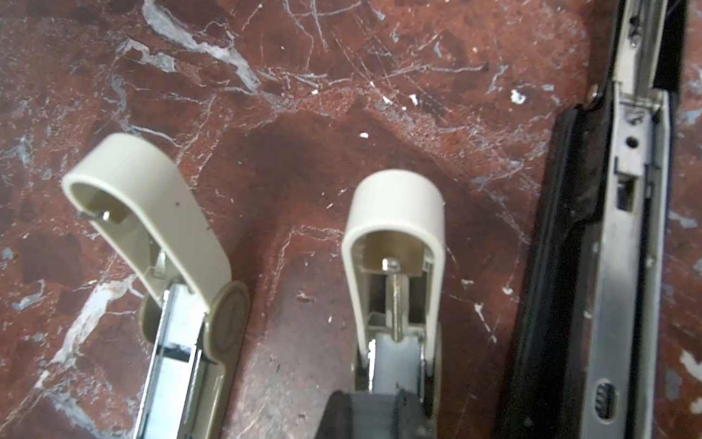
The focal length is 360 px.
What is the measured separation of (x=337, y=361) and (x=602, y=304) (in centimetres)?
8.7

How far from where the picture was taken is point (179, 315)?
0.431ft

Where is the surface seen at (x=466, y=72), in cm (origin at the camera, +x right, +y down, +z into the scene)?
(5.0, -5.9, 15.2)

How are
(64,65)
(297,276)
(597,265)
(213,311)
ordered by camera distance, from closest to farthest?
(597,265) → (213,311) → (297,276) → (64,65)

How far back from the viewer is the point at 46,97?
19.1cm

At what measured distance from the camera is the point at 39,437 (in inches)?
6.06

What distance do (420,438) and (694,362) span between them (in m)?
0.106

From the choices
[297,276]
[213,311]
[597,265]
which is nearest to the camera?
[597,265]

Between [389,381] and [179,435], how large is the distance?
7.8 cm

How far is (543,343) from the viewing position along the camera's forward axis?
0.386 feet

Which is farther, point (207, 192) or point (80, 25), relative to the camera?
point (80, 25)

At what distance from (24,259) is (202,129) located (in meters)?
0.096

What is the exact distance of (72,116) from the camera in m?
0.185

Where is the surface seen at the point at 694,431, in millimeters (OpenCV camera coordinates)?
(108, 62, 113)

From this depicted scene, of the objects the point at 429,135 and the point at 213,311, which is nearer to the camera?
the point at 213,311

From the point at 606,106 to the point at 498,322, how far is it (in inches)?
2.99

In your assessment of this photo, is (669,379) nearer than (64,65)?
Yes

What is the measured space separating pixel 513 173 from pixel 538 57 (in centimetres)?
5.0

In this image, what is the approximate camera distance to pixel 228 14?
181mm

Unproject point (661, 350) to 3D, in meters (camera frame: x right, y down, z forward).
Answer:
(0.104, 0.041, 0.119)

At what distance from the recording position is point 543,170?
137mm

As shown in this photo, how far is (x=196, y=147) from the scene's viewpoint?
168mm

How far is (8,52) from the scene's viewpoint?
0.202 metres
